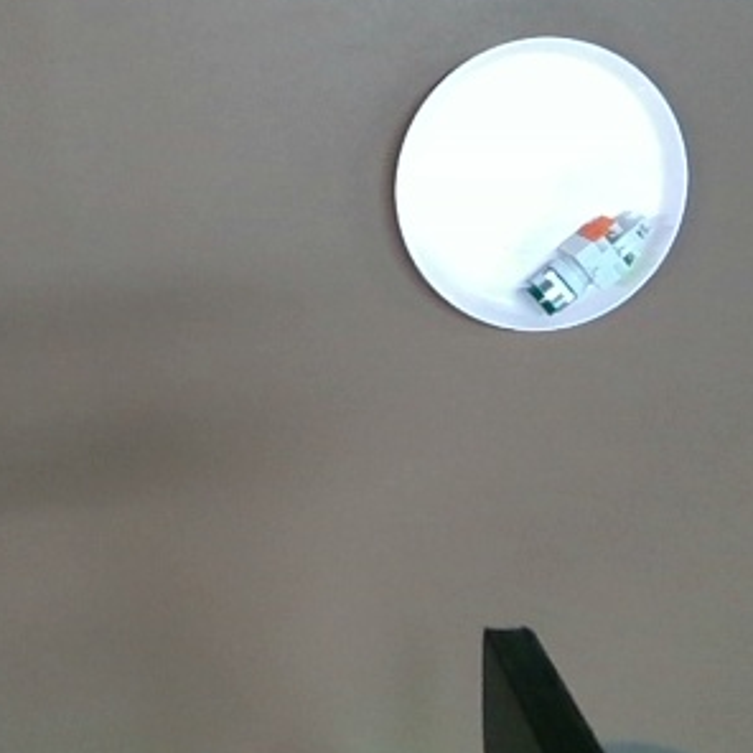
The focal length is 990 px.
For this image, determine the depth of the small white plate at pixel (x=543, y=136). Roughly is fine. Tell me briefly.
Depth: 624 mm.

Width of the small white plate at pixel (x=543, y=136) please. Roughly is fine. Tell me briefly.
I'd say 183 mm.

